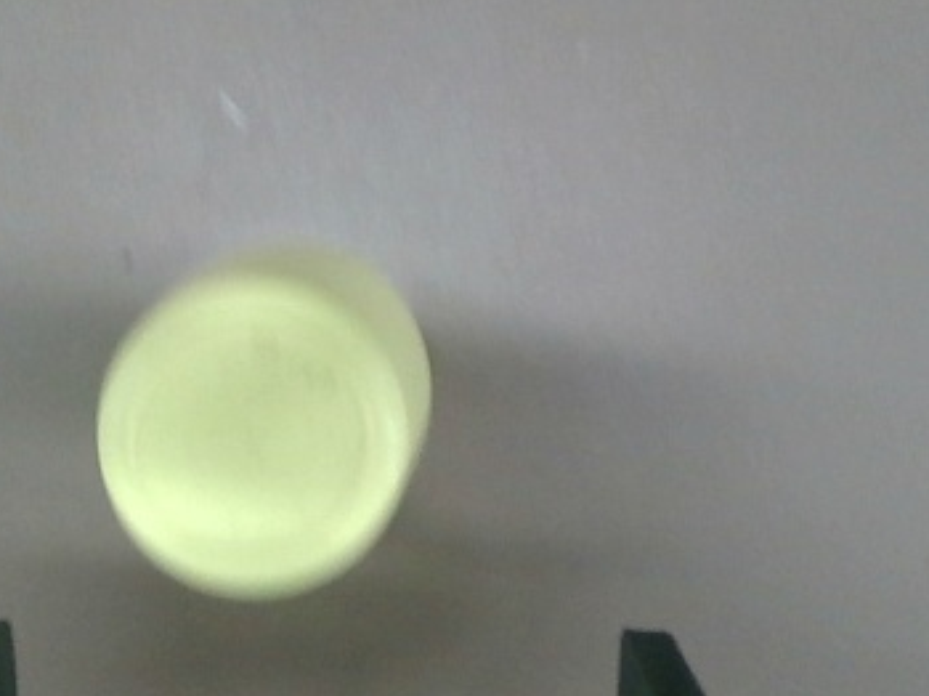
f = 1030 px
The camera is separated from the yellow cup at (261,421) by 0.181m.
The horizontal offset in the image from the tool tip to the yellow cup at (261,421) is 0.012m to the left.
For the arm to point straight at the yellow cup at (261,421), its up/down shift in the gripper's own frame is 0.033m up.
